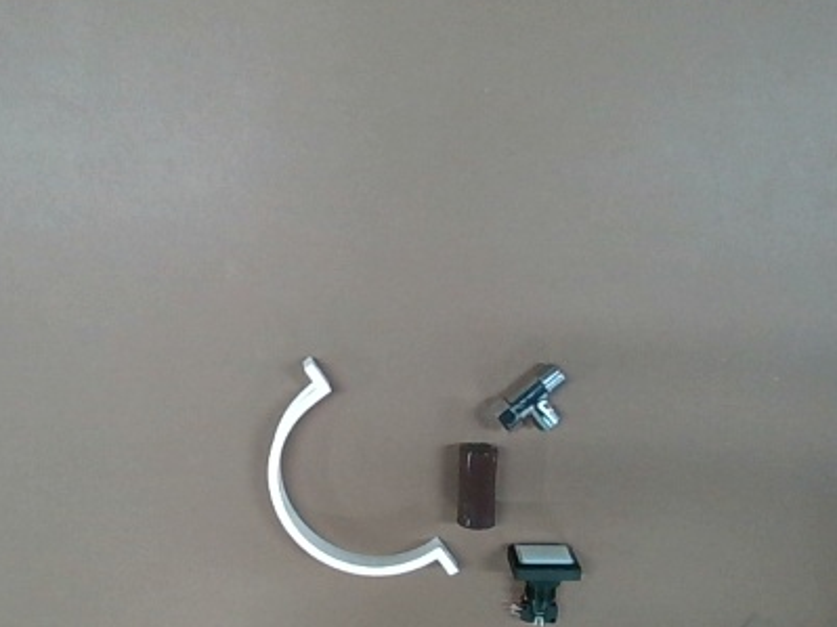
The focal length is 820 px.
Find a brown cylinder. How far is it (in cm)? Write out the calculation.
Pixel: (477, 458)
Opposite edges: (478, 443), (478, 529)
Size in pixels = 529 - 443 = 86 px
Real size ≈ 6.5 cm
Depth = focal length * real size / size in pixels = 820 * 6.5 / 86 = 62.0 cm
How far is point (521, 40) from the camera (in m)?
0.574
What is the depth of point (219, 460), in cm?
64.0
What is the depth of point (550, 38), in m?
0.573
